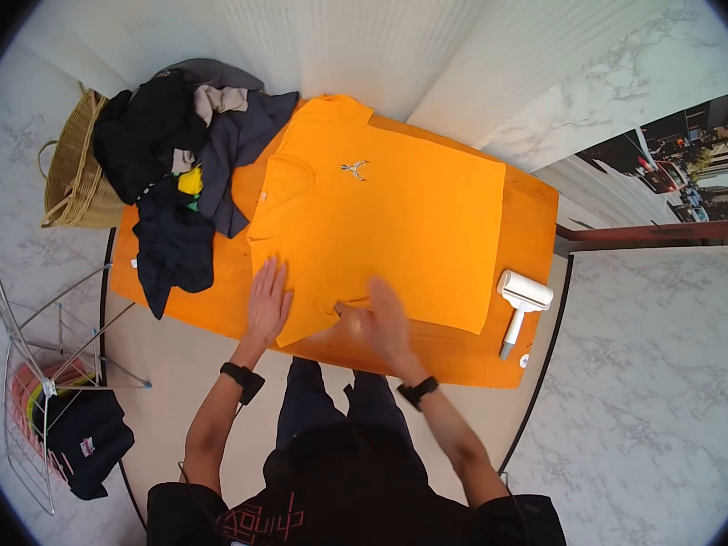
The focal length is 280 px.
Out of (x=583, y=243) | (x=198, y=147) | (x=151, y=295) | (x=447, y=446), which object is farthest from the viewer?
(x=583, y=243)

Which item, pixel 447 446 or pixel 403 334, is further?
pixel 403 334

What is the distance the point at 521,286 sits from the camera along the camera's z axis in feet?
2.000

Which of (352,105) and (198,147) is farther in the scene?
(352,105)

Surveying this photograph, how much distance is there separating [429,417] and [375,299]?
239 mm

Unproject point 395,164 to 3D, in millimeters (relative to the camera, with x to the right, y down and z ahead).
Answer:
(71, -246, 602)

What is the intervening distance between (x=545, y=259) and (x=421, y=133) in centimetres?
47.2

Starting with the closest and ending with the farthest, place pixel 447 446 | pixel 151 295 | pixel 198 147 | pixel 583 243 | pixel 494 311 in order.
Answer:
1. pixel 447 446
2. pixel 198 147
3. pixel 151 295
4. pixel 494 311
5. pixel 583 243

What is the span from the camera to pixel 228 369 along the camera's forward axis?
0.444m

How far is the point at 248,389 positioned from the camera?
46.4 centimetres

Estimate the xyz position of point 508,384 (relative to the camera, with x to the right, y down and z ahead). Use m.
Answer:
(0.397, 0.309, 0.657)

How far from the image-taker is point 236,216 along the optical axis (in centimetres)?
57.0

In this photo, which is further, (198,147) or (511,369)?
(511,369)

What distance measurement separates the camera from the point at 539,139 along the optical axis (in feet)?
1.692

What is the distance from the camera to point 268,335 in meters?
0.519

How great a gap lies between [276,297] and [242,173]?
0.997 feet

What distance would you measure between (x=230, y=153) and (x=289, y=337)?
436 millimetres

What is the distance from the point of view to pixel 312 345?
2.008 feet

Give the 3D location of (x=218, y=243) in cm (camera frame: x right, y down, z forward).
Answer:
(-32.8, -6.8, 57.1)

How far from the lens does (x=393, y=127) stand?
60.4 cm

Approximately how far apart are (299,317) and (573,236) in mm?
1515

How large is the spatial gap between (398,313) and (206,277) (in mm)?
428

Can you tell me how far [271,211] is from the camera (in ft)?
1.901
